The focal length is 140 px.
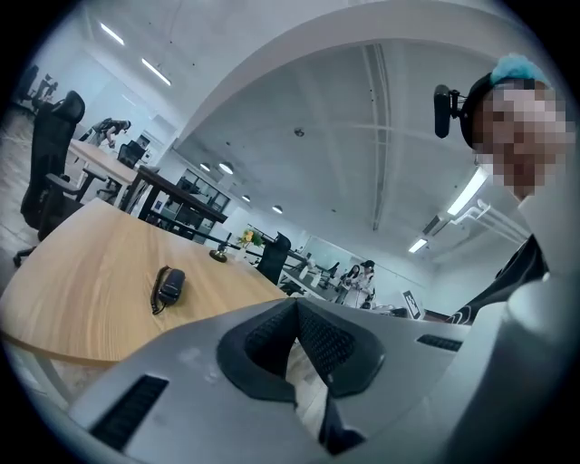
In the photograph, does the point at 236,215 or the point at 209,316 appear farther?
the point at 236,215

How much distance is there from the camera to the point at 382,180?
263.7 centimetres

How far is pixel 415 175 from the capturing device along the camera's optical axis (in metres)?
2.048

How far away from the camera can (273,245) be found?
1405 mm

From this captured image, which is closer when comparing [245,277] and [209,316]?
[209,316]

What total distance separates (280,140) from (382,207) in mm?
3391

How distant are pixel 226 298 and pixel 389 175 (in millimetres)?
3375

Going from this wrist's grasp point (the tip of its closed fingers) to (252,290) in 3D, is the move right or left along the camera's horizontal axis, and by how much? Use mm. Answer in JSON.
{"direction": "left", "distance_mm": 229}

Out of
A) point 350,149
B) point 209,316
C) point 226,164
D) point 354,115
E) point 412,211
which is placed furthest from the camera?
point 226,164

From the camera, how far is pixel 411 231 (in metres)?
3.556

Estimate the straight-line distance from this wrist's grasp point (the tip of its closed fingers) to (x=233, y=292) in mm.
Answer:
588

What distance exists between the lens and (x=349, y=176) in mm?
3198

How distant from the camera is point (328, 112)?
77.78 inches

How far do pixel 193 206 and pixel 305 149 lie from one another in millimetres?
3066

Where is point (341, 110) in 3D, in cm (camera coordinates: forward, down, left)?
(182.1, -208.7, -84.2)

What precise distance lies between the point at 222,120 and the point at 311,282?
4.617 metres

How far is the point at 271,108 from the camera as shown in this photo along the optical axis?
2.313m

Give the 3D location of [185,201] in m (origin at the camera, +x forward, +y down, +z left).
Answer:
(0.823, -0.213, 0.762)

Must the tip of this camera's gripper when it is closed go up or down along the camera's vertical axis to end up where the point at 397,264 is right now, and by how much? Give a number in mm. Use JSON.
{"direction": "down", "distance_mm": 1132}

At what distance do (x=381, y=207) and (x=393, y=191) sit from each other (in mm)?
715

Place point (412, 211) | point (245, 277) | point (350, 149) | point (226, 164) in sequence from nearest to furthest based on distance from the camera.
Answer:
1. point (245, 277)
2. point (350, 149)
3. point (412, 211)
4. point (226, 164)

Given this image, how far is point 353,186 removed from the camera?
11.301ft

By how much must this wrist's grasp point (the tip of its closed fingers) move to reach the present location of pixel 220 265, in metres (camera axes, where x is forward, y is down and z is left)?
(0.660, 0.153, 0.445)

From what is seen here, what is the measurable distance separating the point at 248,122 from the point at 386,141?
317.7 cm

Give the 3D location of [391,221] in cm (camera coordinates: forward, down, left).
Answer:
(382.8, -31.5, -320.1)

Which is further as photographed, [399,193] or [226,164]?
[226,164]

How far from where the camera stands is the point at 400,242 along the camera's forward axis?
170.69 inches
